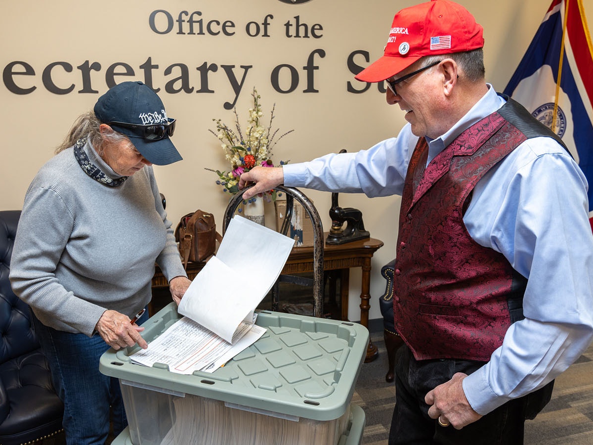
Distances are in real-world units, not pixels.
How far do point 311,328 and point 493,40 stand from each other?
2687 millimetres

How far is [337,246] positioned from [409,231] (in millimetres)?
1666

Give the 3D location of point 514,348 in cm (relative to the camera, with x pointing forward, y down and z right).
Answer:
(97, 24, 41)

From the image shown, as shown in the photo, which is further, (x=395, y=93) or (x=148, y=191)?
(x=148, y=191)

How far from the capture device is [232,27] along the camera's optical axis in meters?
2.70

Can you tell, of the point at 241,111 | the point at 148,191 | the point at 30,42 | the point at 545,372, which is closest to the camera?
the point at 545,372

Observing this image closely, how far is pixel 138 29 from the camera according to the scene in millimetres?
2535

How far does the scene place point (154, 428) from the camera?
1133mm

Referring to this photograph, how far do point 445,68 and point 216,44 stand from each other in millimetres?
1910

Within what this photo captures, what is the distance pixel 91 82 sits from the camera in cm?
252

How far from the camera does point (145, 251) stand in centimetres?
144

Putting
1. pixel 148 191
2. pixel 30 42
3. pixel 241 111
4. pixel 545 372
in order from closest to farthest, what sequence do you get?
pixel 545 372 < pixel 148 191 < pixel 30 42 < pixel 241 111

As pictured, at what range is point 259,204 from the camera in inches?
107

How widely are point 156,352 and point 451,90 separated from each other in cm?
86

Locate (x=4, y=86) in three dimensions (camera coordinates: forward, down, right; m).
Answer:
(2.39, -0.67, -1.44)

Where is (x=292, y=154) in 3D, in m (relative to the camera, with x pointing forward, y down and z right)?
(2.97, -0.41, -0.03)

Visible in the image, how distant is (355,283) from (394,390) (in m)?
0.73

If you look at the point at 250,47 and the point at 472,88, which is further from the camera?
the point at 250,47

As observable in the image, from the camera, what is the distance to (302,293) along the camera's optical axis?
321 centimetres

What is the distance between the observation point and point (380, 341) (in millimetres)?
3352

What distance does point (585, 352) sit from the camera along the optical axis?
3248 mm

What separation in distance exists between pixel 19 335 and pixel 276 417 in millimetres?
1766

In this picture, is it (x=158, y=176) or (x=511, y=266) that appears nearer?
(x=511, y=266)
